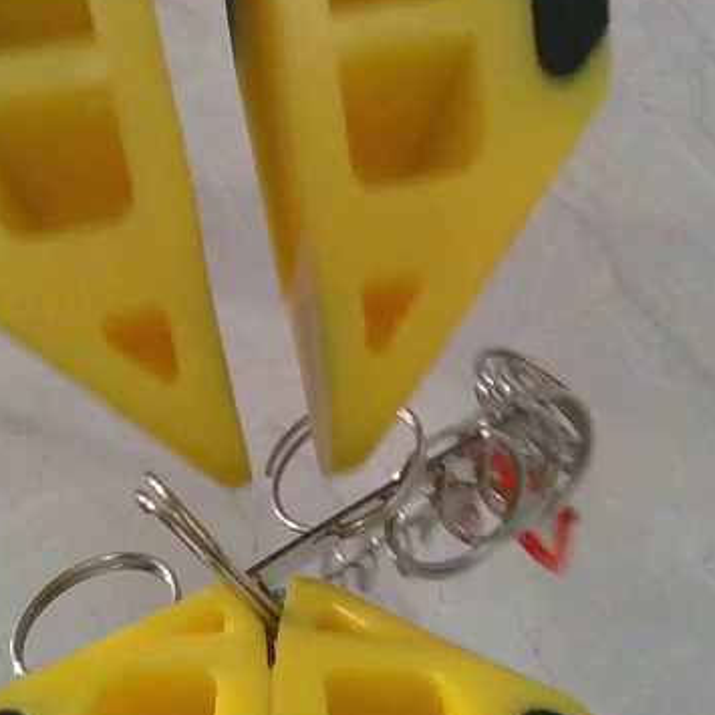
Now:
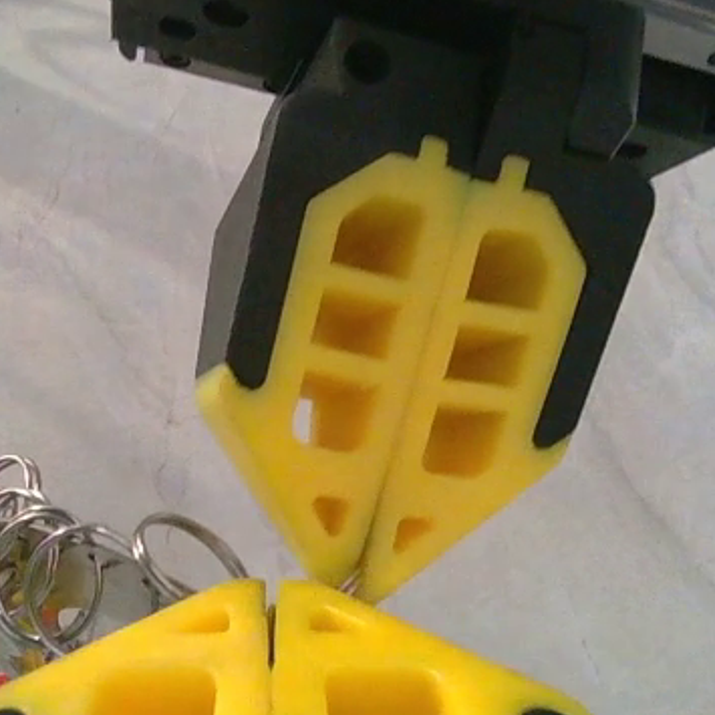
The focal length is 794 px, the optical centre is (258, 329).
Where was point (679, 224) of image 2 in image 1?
[712, 98]
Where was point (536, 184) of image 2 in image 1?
moved
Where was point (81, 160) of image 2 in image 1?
hidden
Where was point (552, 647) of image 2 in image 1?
[670, 570]
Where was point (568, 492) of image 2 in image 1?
[653, 408]
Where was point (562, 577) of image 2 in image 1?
[665, 496]
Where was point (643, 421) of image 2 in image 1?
out of view
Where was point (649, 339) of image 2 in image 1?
[706, 228]
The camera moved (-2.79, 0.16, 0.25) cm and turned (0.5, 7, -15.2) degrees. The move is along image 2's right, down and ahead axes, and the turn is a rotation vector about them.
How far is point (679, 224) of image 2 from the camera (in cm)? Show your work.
Same point in image 1: (712, 98)
Lens distortion: small
Without the rotation = (712, 98) rotated by (-0.5, -7, 15.2) degrees = (631, 226)
Parallax in x = 631 − 679 = -48 px
Pixels from centre = 631 − 258 = 373 px
Depth = (focal length × move right − pixels from centre × move ahead) ÷ parallax = (794 × (-2.79) − 373 × 0.25) ÷ (-48) = (-2215.26 − 93.25) ÷ (-48) = -2308.51 ÷ (-48) = 48.1 cm
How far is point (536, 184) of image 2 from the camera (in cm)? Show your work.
Same point in image 1: it moved, so can't triangulate
Estimated depth ≈ 10.1 cm
